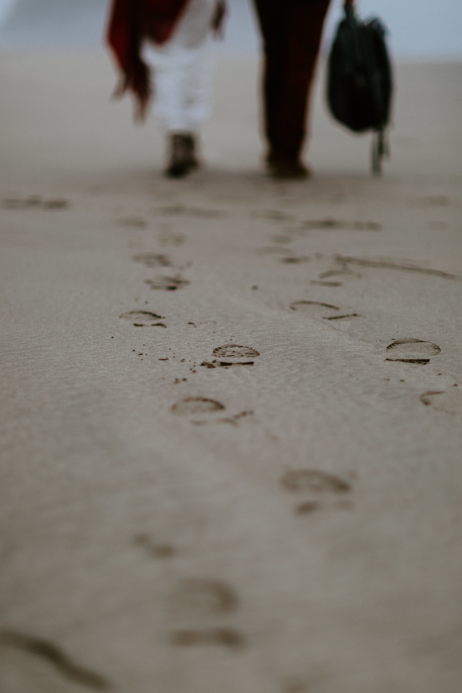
Any idea how wide the brown shoe at pixel <181, 155> is?
=> about 0.08 m
